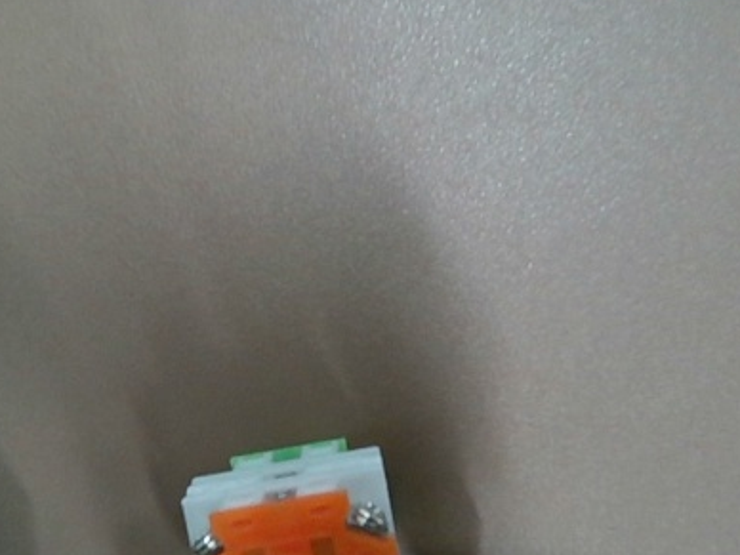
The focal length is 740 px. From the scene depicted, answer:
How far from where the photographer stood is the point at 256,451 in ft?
0.478

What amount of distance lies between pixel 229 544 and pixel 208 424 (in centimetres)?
3.0

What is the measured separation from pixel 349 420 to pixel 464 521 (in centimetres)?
3.1

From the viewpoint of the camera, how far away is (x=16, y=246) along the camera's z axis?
13.9 centimetres

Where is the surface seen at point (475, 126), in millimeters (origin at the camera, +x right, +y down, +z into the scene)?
(19, -28, 141)

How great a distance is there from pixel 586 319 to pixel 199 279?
75mm

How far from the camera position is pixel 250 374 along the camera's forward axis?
0.472ft

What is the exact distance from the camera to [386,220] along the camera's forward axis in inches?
5.58

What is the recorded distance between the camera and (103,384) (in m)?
0.143

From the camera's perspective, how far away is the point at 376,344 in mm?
144

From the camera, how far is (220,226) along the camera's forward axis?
0.461ft

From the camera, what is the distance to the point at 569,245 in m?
0.144

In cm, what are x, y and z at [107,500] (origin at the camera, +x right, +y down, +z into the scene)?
(-5.4, 4.6, 14.6)

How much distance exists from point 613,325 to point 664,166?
0.031 metres

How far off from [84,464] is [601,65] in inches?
4.96

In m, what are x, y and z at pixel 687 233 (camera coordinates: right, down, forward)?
(0.059, -0.008, 0.144)

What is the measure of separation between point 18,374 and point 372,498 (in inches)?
2.95

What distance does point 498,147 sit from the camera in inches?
5.55
